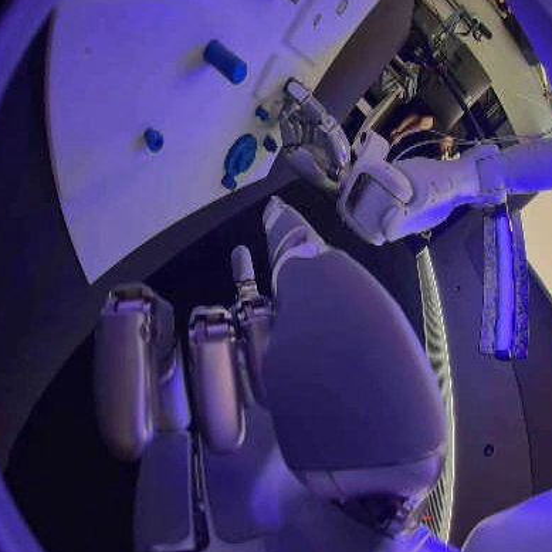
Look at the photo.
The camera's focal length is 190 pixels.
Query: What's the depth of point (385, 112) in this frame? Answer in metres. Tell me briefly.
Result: Looks like 1.208 m.
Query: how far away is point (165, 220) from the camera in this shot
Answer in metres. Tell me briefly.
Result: Looks like 0.238 m.
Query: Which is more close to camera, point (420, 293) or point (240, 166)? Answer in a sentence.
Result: It's point (240, 166).
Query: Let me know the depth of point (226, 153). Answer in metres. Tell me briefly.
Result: Depth: 0.256 m.
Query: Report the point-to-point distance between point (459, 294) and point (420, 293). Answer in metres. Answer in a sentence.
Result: My estimate is 0.611 m.
